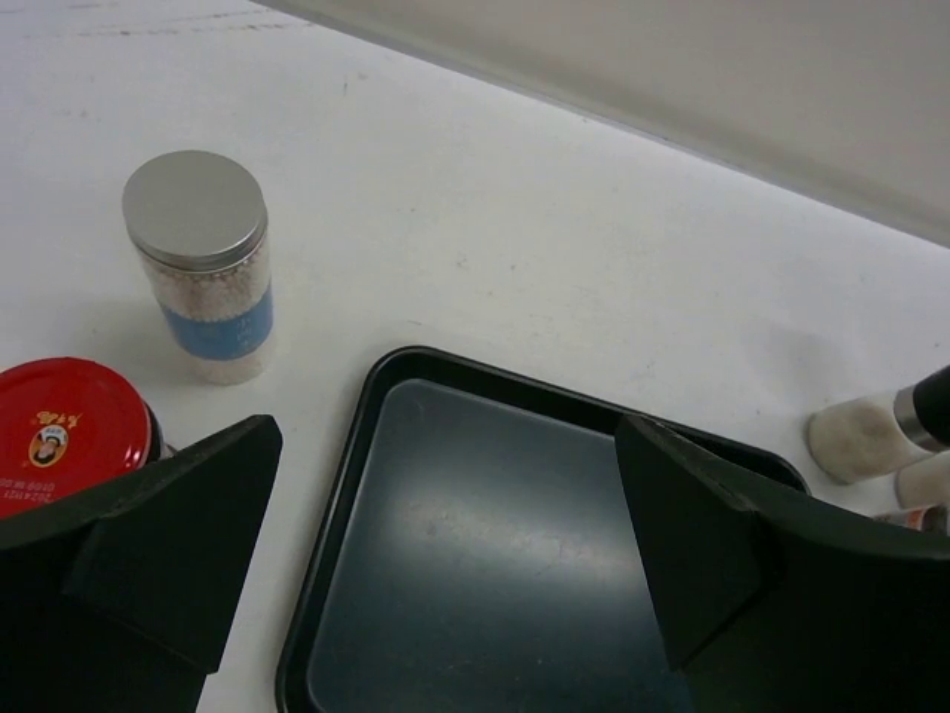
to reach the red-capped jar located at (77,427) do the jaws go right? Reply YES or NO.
NO
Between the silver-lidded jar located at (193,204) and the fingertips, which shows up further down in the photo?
the fingertips
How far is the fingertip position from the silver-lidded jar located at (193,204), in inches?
6.9 inches
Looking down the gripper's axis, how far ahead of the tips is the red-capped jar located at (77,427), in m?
0.038 meters
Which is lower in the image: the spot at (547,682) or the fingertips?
the spot at (547,682)
